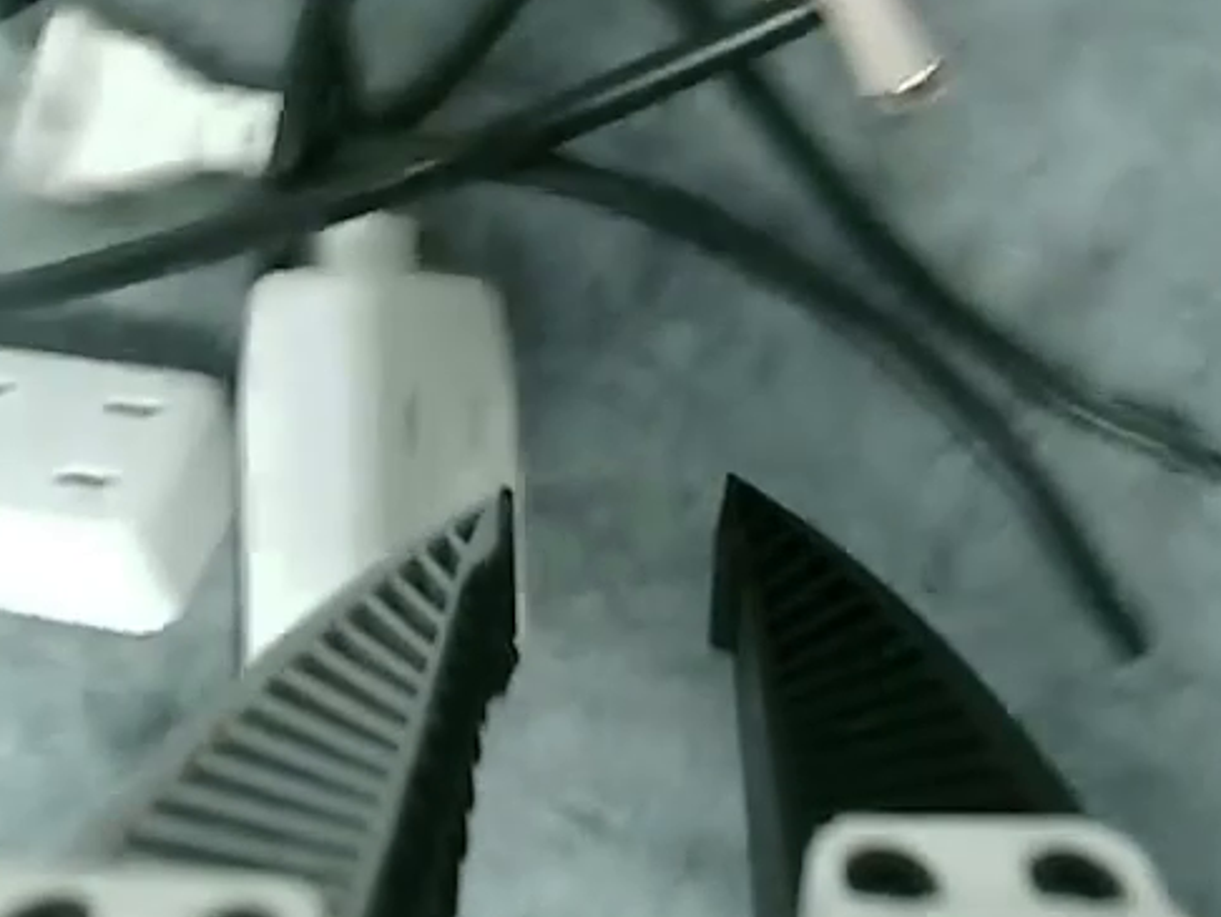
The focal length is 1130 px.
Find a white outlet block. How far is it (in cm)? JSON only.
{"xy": [33, 483], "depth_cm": 13.9}
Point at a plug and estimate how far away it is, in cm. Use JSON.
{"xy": [119, 119], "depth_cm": 14.6}
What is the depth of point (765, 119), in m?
0.136
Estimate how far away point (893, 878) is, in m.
0.074
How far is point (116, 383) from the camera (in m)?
0.153
